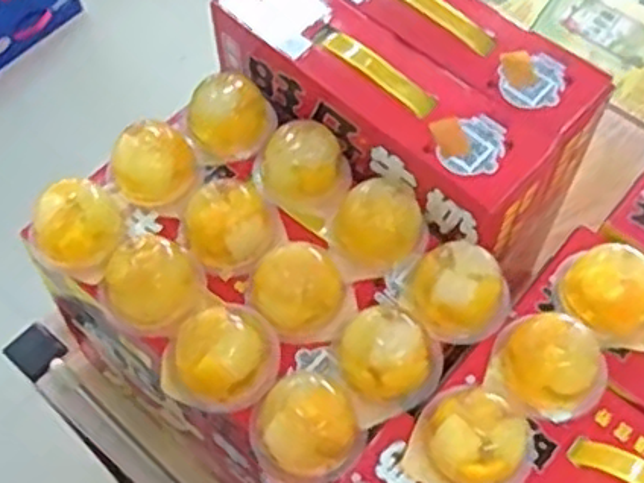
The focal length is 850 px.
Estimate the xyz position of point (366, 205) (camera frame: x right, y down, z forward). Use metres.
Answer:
(0.030, -0.024, 0.559)

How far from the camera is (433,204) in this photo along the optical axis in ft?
1.885

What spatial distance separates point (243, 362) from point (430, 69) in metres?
0.248

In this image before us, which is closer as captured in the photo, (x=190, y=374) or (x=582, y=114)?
(x=190, y=374)

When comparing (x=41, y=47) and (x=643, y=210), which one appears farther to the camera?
(x=41, y=47)

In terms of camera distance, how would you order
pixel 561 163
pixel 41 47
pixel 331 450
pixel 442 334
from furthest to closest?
pixel 41 47 > pixel 561 163 > pixel 442 334 > pixel 331 450

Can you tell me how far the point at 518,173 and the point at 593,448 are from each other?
0.175m

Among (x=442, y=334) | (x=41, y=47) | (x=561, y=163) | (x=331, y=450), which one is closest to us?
(x=331, y=450)

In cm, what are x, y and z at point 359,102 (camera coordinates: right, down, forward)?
(2.6, -9.8, 59.5)

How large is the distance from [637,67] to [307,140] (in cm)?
70.0

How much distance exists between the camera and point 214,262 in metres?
0.575

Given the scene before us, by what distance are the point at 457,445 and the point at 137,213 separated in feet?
0.898

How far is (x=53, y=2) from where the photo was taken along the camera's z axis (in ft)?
6.784

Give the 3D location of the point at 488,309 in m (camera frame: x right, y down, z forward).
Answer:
(0.106, 0.043, 0.543)

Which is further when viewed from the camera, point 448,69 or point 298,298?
point 448,69

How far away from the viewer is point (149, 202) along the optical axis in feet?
1.979

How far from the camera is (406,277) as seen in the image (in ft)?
1.884

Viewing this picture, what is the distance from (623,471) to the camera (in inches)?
19.47

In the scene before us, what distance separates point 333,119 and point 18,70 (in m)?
1.728

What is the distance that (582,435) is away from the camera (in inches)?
20.21

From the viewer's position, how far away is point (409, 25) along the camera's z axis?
0.622 m

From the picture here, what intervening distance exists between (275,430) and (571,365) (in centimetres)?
18.0

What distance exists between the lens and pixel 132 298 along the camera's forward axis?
1.763 ft
